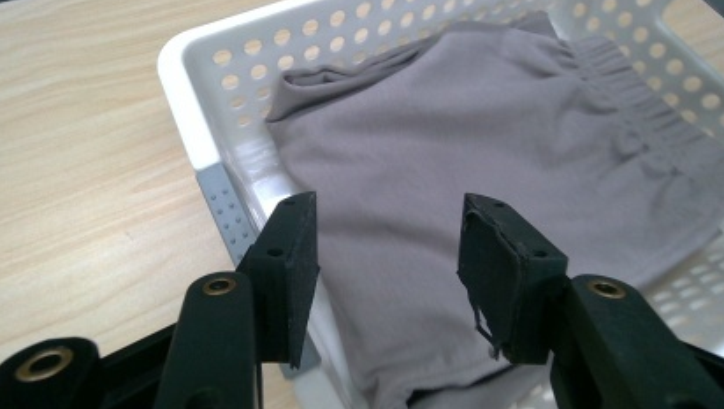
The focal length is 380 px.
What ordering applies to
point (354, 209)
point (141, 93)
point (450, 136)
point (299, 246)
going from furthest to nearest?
point (141, 93) > point (450, 136) > point (354, 209) > point (299, 246)

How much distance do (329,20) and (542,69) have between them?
0.143 metres

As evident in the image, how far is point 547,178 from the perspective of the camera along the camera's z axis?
8.79 inches

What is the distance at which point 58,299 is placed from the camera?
0.194 metres

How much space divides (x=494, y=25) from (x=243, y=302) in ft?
0.836

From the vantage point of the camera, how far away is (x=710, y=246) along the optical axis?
227 millimetres

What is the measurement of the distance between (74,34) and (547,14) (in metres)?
0.343

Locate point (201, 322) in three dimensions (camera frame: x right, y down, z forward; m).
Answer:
(-0.026, 0.019, 0.060)

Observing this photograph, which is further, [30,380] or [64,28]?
[64,28]

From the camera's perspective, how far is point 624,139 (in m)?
0.228

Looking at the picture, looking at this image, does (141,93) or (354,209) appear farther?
(141,93)

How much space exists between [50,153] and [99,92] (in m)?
0.050

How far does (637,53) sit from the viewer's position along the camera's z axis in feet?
0.860

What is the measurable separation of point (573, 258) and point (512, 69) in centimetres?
12.3

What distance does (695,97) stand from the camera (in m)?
0.243

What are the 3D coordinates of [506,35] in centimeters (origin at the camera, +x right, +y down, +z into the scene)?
(9.5, -11.1, 25.1)

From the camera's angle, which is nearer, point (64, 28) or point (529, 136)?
point (529, 136)

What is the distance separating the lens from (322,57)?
20.7cm

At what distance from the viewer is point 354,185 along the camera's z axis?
20.8 centimetres

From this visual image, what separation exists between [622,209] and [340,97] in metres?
0.173

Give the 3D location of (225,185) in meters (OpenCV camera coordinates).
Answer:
(-0.049, -0.007, 0.137)

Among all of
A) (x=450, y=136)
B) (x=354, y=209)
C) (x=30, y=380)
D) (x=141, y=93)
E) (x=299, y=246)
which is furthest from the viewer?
(x=141, y=93)

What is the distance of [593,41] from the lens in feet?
0.851
